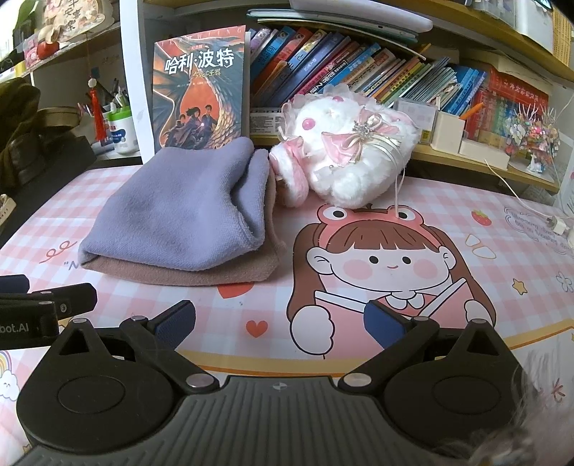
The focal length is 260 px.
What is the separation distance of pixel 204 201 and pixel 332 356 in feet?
0.570

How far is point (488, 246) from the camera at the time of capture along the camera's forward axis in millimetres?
269

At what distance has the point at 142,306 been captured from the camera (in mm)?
211

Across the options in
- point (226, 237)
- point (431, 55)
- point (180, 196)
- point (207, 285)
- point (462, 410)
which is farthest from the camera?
point (431, 55)

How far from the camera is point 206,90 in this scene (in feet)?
1.134

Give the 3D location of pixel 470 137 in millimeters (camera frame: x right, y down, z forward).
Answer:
(390, -203, 408)

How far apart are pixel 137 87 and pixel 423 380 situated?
51.2 centimetres

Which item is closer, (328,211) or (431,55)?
(328,211)

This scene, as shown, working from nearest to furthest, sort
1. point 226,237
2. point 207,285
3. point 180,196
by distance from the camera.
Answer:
1. point 226,237
2. point 207,285
3. point 180,196

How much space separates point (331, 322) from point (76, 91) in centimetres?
91.9

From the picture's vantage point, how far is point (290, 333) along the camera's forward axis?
0.641 feet

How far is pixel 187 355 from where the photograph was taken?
0.580 feet

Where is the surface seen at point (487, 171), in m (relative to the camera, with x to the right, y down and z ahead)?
(0.409, -0.131, 0.391)

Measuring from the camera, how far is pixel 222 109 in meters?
0.353

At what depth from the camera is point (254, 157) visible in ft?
0.995

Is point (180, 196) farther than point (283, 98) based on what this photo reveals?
No

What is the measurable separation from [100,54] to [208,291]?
86.2 cm

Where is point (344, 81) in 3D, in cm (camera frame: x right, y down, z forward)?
(12.0, -28.1, 41.0)

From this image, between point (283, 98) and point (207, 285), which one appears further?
point (283, 98)

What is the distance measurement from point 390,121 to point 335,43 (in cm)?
20.3

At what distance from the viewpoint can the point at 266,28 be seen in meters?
0.363

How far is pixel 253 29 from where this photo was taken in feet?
1.203

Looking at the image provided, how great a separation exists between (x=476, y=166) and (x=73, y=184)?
80.0 cm
